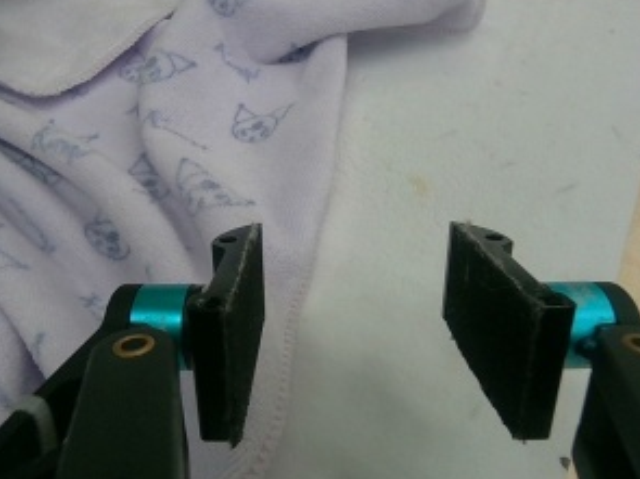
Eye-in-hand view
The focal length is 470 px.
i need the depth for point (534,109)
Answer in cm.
It's 20.5cm away.
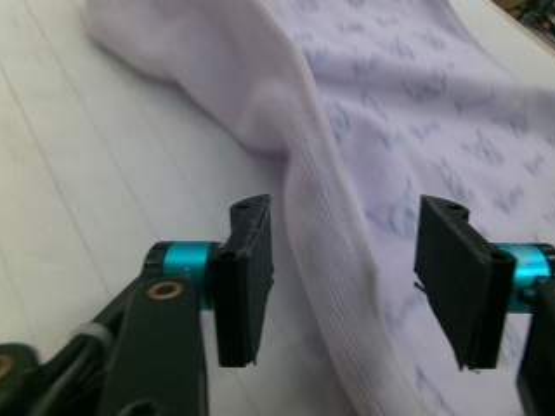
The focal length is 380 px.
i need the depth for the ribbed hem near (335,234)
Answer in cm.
It's 9.8cm away.
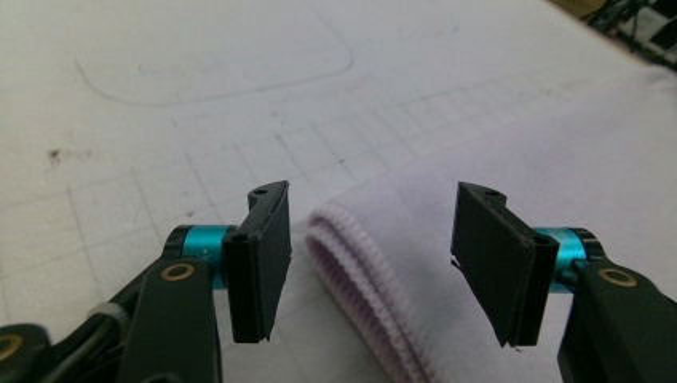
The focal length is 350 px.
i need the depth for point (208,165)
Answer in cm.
It's 13.6cm away.
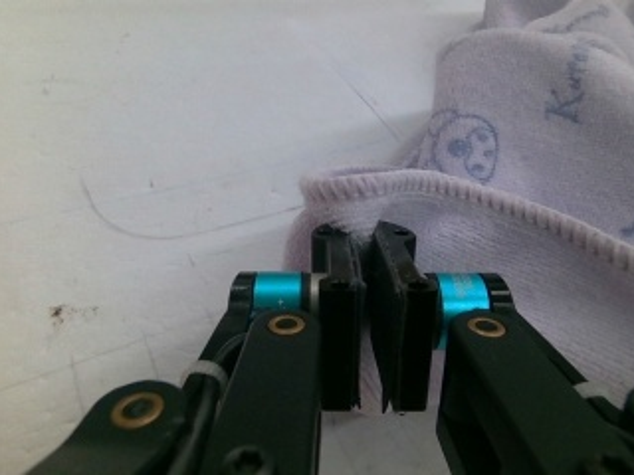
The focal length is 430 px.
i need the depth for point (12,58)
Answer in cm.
It's 19.5cm away.
